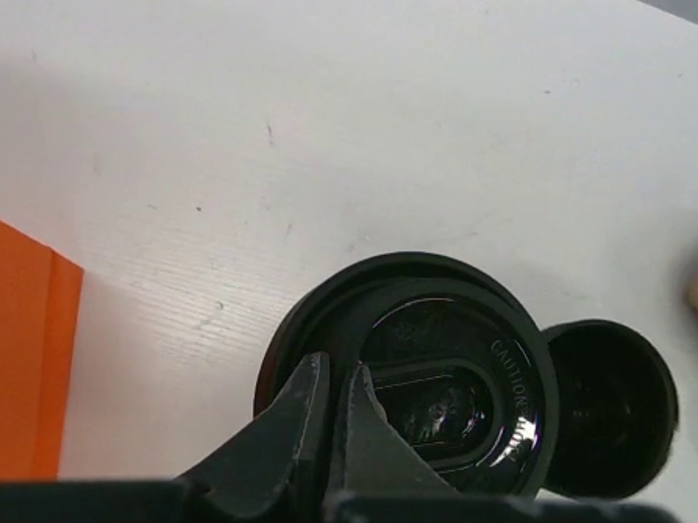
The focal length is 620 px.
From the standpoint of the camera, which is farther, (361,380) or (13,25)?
(13,25)

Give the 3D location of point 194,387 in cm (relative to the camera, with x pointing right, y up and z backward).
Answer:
(-9.2, -7.6, -36.5)

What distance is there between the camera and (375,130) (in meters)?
0.412

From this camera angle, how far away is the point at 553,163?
43.1 cm

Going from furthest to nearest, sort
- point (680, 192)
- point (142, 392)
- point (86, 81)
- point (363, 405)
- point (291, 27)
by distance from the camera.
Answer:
point (680, 192) > point (291, 27) > point (86, 81) > point (142, 392) > point (363, 405)

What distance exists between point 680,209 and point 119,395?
15.80 inches

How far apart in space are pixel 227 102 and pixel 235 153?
1.33 inches

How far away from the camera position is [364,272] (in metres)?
0.162

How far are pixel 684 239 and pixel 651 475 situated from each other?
213mm

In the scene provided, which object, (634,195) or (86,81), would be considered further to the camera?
(634,195)

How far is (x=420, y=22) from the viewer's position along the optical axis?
430 millimetres

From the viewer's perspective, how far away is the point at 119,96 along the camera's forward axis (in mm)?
386

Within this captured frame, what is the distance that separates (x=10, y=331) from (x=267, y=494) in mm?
236

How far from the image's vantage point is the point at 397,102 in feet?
1.370

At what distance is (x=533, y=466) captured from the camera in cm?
15.4

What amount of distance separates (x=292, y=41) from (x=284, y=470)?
37.4cm

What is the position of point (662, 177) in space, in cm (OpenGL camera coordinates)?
(22.7, 6.1, -44.5)

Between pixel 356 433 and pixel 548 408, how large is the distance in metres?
0.080

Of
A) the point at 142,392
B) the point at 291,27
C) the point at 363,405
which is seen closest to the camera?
the point at 363,405

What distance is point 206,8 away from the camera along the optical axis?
40.5 centimetres

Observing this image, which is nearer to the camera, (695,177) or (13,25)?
(13,25)

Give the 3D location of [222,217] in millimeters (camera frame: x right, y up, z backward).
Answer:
(-78, 27, -384)

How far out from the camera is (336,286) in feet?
0.523
